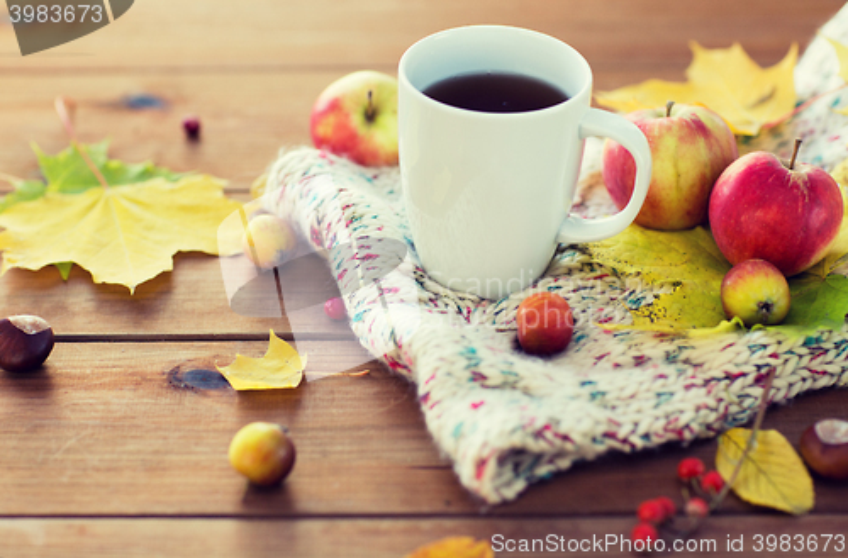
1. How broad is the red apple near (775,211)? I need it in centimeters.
6.0 cm
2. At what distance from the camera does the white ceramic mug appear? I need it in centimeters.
That's 47.5 cm.
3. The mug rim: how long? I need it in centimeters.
My estimate is 8.3 cm.
